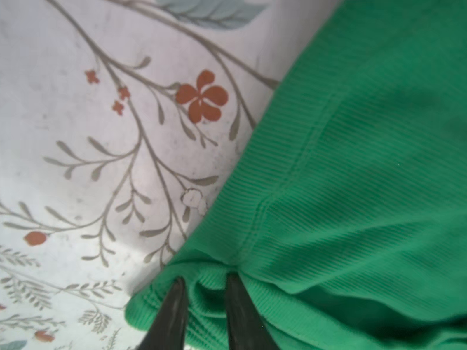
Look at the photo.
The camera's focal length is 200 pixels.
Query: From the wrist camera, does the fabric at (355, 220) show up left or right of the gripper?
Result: right
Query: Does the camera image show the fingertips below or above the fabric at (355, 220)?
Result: below
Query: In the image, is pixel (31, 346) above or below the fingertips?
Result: below
